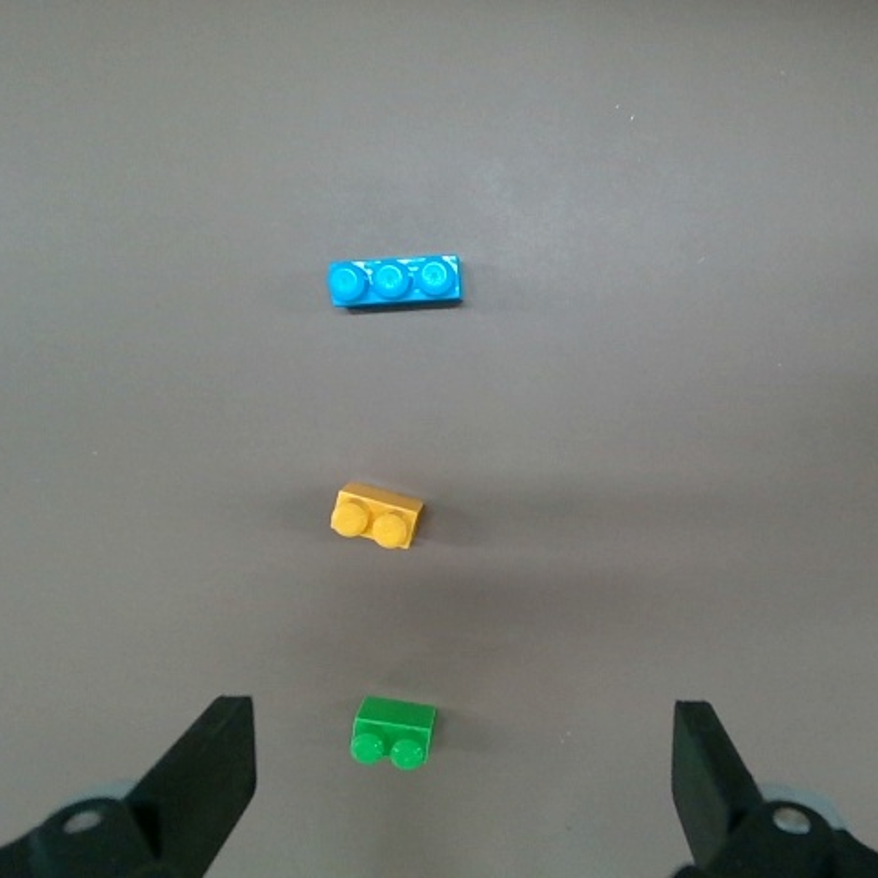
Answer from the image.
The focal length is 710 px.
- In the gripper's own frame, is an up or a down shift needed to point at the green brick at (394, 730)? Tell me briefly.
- Move down.
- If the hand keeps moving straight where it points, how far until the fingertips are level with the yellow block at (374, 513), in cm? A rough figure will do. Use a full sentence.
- The forward distance from the fingertips along the tool axis to the yellow block at (374, 513) is 38 cm.
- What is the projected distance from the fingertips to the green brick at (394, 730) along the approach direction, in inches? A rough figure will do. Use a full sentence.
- To be level with the green brick at (394, 730), the gripper must still advance 15 in.
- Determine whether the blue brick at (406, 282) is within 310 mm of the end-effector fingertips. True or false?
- False.
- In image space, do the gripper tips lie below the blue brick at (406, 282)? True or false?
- True.
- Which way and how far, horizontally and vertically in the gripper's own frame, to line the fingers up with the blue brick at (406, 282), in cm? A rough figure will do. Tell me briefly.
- You'd move 7 cm left and 15 cm up.
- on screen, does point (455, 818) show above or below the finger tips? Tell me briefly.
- In the 2D image, point (455, 818) is below the finger tips.
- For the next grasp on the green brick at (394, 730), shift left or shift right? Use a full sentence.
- Compared with the jaws, the green brick at (394, 730) is off to the left.
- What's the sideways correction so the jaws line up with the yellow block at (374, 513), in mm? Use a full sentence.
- The side offset from the fingertips to the yellow block at (374, 513) works out to 96 mm left.
